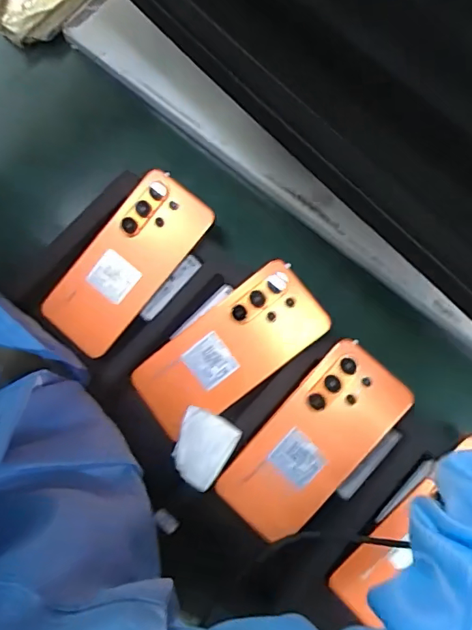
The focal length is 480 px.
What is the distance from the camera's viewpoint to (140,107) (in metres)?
0.511

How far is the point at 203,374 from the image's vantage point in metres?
0.420

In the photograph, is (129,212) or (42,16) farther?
(42,16)

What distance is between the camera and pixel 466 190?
20.7 centimetres

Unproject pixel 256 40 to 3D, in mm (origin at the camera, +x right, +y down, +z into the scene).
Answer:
(11, -145, 254)

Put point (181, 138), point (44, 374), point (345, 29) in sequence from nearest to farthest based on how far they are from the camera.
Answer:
point (345, 29) → point (44, 374) → point (181, 138)

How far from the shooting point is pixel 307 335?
1.351 feet

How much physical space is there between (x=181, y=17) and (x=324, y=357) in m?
0.270

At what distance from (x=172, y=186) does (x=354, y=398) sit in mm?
245

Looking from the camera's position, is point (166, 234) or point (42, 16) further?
point (42, 16)

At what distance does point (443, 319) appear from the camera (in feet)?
1.428

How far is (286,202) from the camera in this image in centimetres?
46.7

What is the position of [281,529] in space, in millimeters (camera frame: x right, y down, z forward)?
(38, 178, 400)

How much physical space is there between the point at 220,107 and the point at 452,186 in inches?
12.38

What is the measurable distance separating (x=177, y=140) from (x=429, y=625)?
1.489 ft

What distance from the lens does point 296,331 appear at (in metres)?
0.413

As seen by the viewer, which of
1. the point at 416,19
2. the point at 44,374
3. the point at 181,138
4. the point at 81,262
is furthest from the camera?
the point at 181,138

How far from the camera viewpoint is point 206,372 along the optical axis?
421 mm

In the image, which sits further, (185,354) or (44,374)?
(185,354)

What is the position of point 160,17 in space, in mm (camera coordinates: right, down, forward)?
(-53, -207, 336)

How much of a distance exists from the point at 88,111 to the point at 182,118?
0.107 m

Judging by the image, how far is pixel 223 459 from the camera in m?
0.396

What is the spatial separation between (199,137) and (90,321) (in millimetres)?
212
